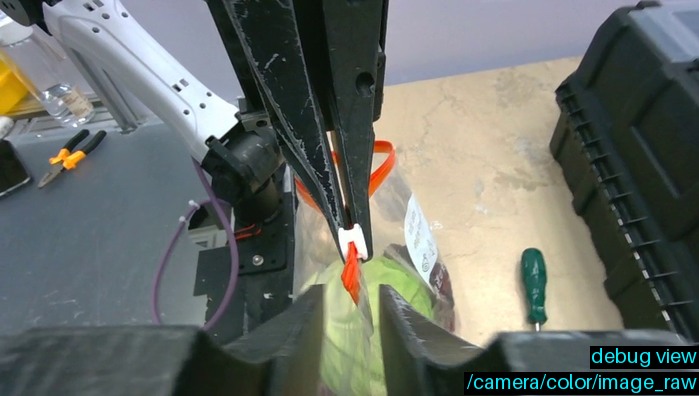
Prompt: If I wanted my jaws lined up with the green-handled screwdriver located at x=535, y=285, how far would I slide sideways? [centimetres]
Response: 20.4 cm to the right

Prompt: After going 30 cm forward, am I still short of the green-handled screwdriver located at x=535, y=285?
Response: no

